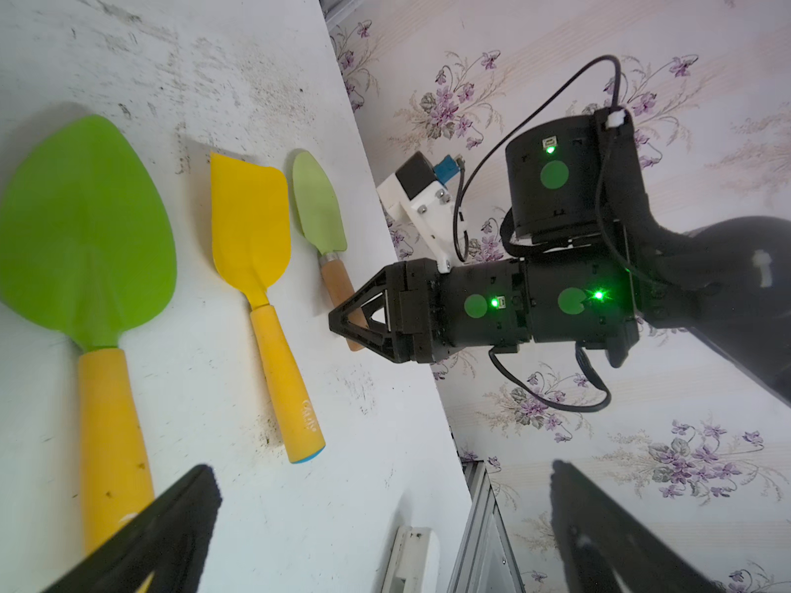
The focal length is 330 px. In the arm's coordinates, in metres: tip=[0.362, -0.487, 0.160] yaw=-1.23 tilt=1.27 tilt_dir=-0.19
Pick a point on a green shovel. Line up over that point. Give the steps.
Green shovel: pixel (85, 235)
Going straight down, the gripper lands at: (136, 482)
Gap right in the picture: about -0.060 m
Gap up in the picture: about 0.101 m
Picture right, in the arm's axes = (cos(yaw), sin(yaw)) = (cos(-1.23), sin(-1.23)) = (0.334, -0.942)
Picture up, in the arm's axes = (-sin(yaw), cos(yaw)) = (0.942, 0.334)
Move = gap right * picture right + gap up * picture up = -0.060 * (0.334, -0.942) + 0.101 * (0.942, 0.334) = (0.075, 0.090) m
Target = tip + move = (0.362, -0.487) + (0.075, 0.090) = (0.437, -0.397) m
Distance to move = sqrt(0.075^2 + 0.090^2) = 0.117 m
Lined up before moving (within 0.02 m)? 0.117 >= 0.02, so no
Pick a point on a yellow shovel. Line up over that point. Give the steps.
Yellow shovel: pixel (249, 221)
Going straight down, the gripper lands at: (136, 482)
Gap right in the picture: about 0.015 m
Gap up in the picture: about 0.156 m
Picture right, in the arm's axes = (cos(yaw), sin(yaw)) = (cos(-1.23), sin(-1.23)) = (0.334, -0.942)
Picture up, in the arm's axes = (-sin(yaw), cos(yaw)) = (0.942, 0.334)
Move = gap right * picture right + gap up * picture up = 0.015 * (0.334, -0.942) + 0.156 * (0.942, 0.334) = (0.152, 0.038) m
Target = tip + move = (0.362, -0.487) + (0.152, 0.038) = (0.514, -0.449) m
Distance to move = sqrt(0.152^2 + 0.038^2) = 0.157 m
Lined up before moving (within 0.02 m)? 0.157 >= 0.02, so no
